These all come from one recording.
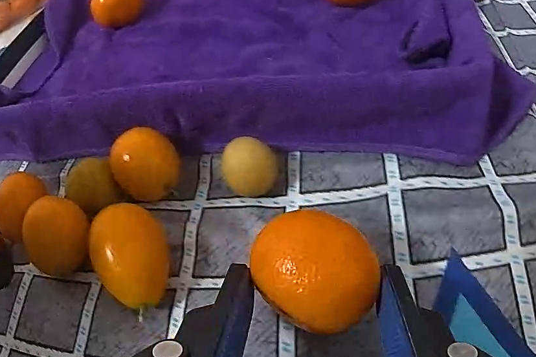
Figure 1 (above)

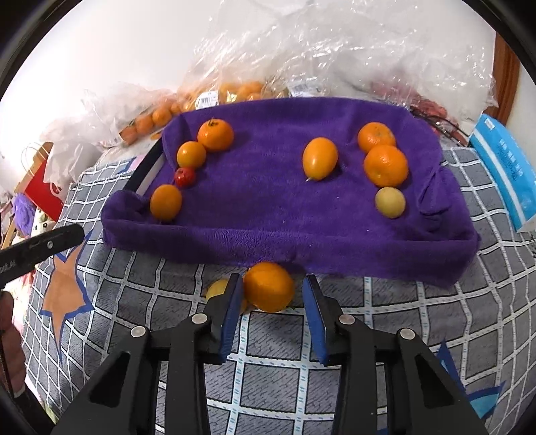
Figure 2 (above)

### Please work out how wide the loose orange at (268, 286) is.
approx. 33 millimeters

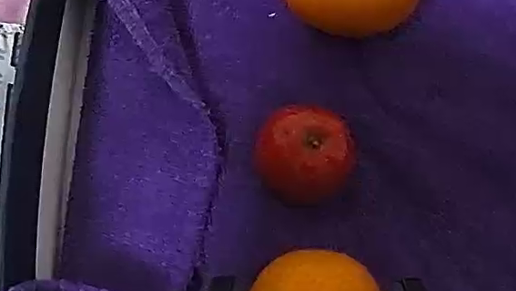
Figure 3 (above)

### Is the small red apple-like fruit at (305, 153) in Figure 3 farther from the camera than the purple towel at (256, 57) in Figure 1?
no

